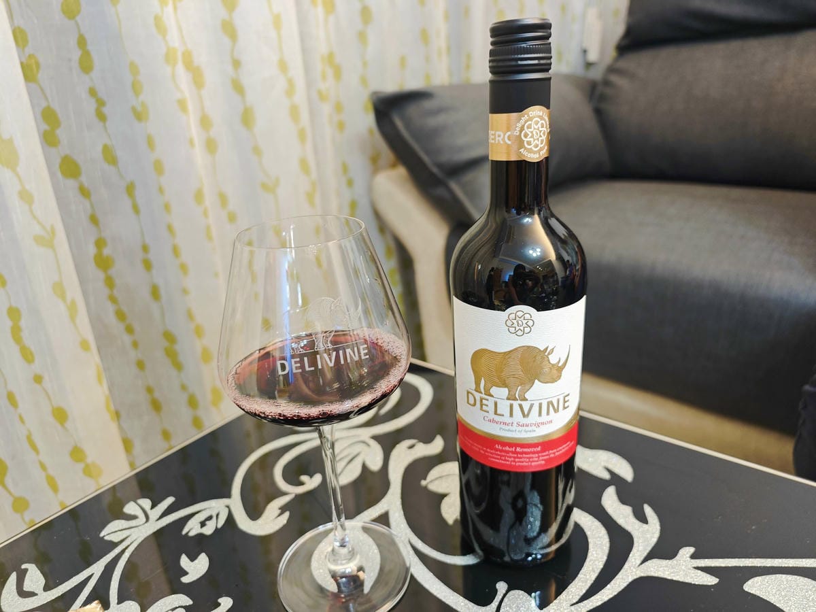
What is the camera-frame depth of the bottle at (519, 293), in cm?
31.2
